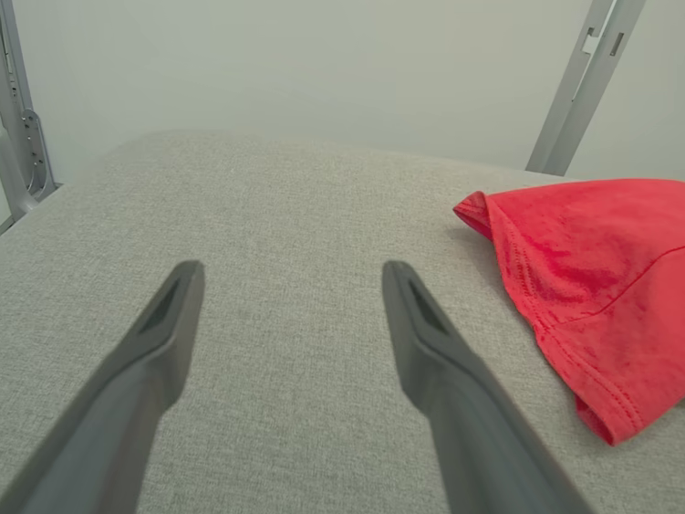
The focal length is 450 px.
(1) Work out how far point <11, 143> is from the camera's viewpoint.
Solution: 71.6 centimetres
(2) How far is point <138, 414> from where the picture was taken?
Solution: 6.8 centimetres
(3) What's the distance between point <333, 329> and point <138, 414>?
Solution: 21.0 centimetres
